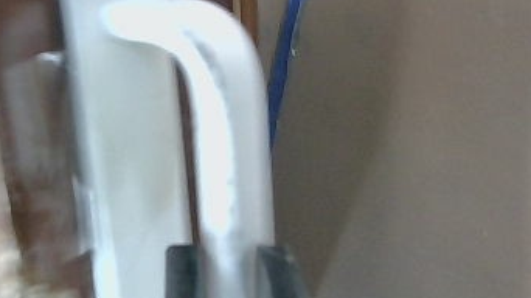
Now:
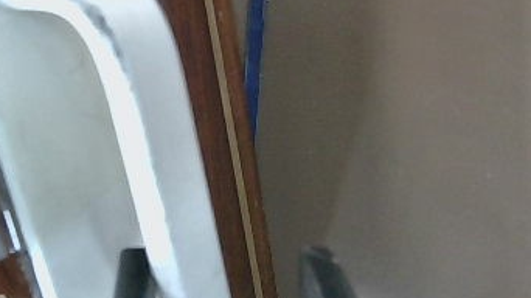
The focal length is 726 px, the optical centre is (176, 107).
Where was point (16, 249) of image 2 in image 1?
[91, 247]
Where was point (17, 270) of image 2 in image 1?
[89, 267]
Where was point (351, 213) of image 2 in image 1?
[349, 260]
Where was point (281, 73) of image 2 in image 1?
[297, 123]
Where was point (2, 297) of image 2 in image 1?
[75, 290]
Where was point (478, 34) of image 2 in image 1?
[488, 105]
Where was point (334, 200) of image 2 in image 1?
[334, 247]
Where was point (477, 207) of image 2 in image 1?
[471, 263]
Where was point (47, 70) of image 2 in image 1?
[137, 94]
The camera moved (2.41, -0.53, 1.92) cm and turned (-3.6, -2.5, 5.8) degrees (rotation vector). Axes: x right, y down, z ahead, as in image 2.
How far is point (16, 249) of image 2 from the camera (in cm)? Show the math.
Match in image 1: (91, 247)
Lens distortion: small
With the camera's turn undone = (91, 247) rotated by (3.6, 2.5, -5.8) degrees = (136, 206)
Disparity in x = 136 - 16 = 120 px
Pixels from centre = 136 - 176 = -40 px
Depth = (focal length * move right - pixels from centre * move ahead) / disparity = (726 * 2.41 - (-40) * 1.92) / 120 = (1749.66 - (-76.8)) / 120 = 1826.46 / 120 = 15.2 cm
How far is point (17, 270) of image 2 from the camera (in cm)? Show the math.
Match in image 1: (89, 267)
Lens distortion: small
With the camera's turn undone = (89, 267) rotated by (3.6, 2.5, -5.8) degrees = (136, 226)
Disparity in x = 136 - 17 = 119 px
Pixels from centre = 136 - 176 = -40 px
Depth = (focal length * move right - pixels from centre * move ahead) / disparity = (726 * 2.41 - (-40) * 1.92) / 119 = (1749.66 - (-76.8)) / 119 = 1826.46 / 119 = 15.3 cm
